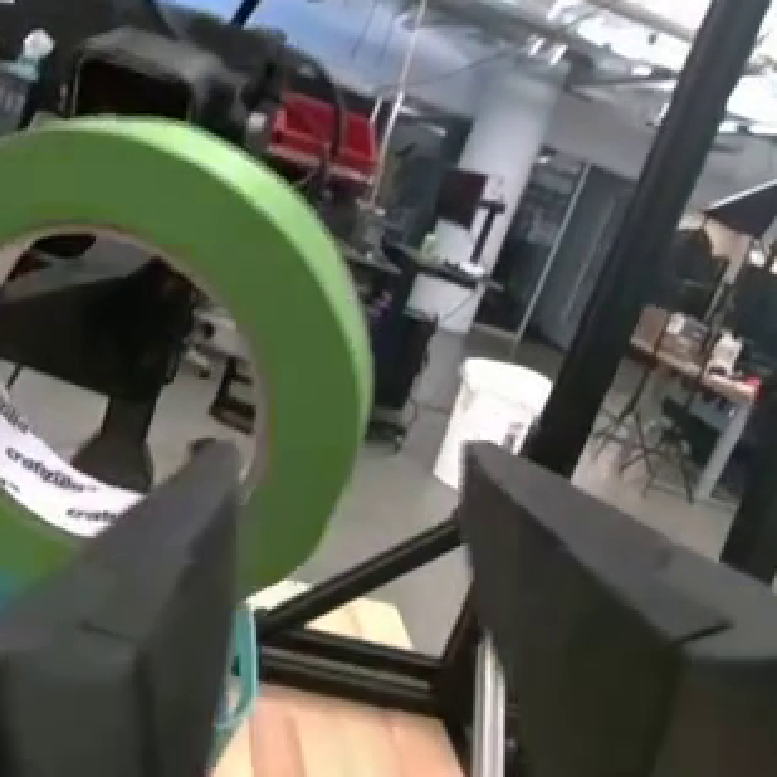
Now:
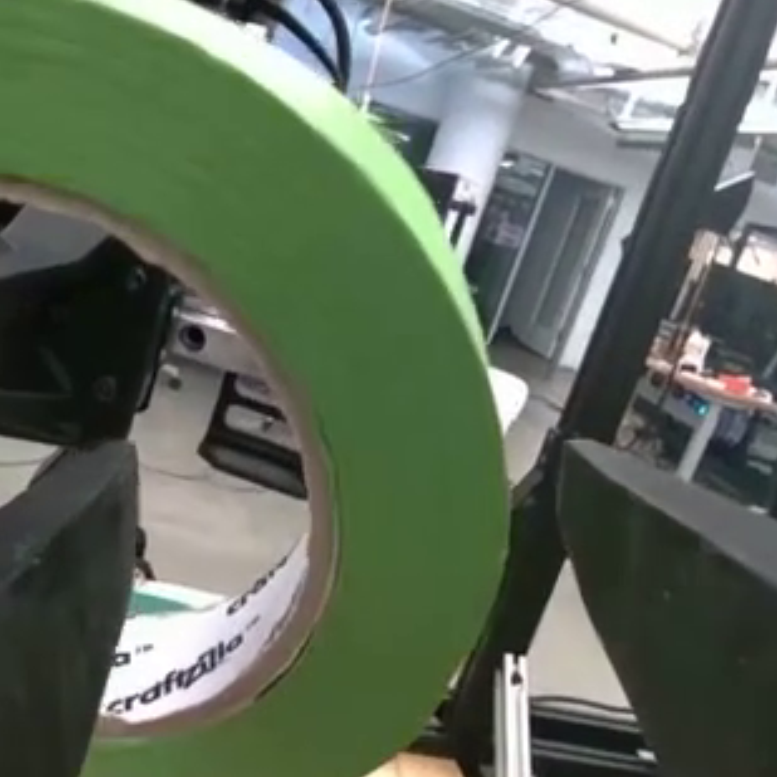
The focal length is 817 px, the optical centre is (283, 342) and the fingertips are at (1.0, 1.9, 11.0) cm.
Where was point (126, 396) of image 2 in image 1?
[159, 368]
